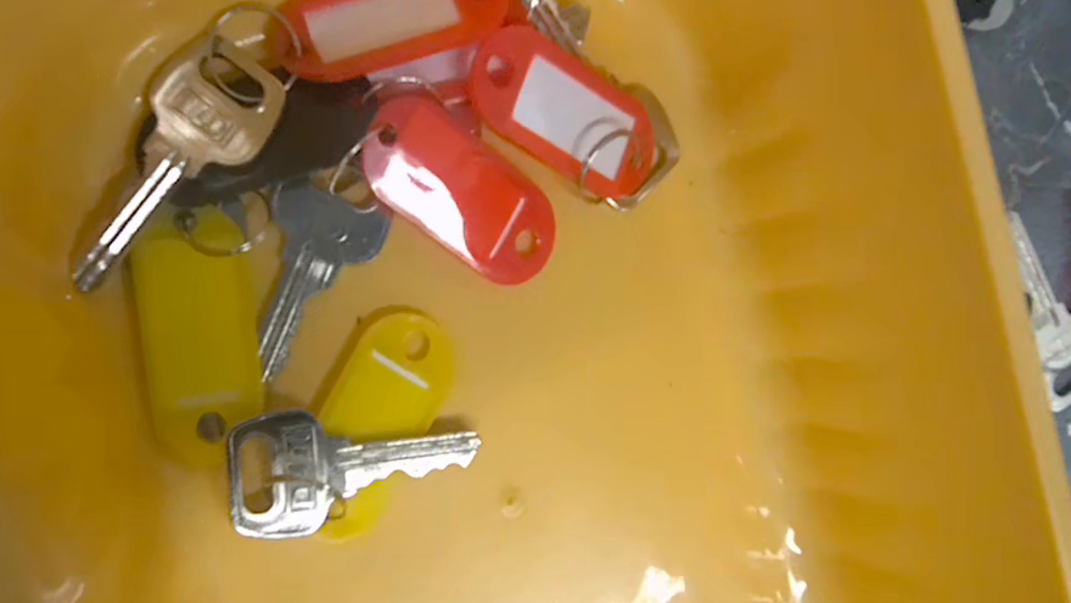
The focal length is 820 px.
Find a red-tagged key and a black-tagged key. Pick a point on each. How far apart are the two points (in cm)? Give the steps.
Red-tagged key: pixel (449, 184), depth ≈ 17.0 cm
Black-tagged key: pixel (327, 107), depth ≈ 16.6 cm
Gap in the image plane ≈ 2.8 cm
Depth gap = 17.0 - 16.6 = 0.4 cm
Total distance = √(gap in the image plane² + depth gap²) = √(2.8² + 0.4²) = 2.8 cm
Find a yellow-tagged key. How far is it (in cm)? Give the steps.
Location: (190, 290)
Opposite edges: (184, 234), (220, 464)
Apparent size = √((220 - 184)² + (464 - 234)²) = 233 px
True size ≈ 4.4 cm
Distance = focal length · true size / apparent size = 820 · 4.4 / 233 = 15.5 cm
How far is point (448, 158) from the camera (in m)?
0.170
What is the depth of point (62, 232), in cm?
15.6
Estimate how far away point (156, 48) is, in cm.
16.2
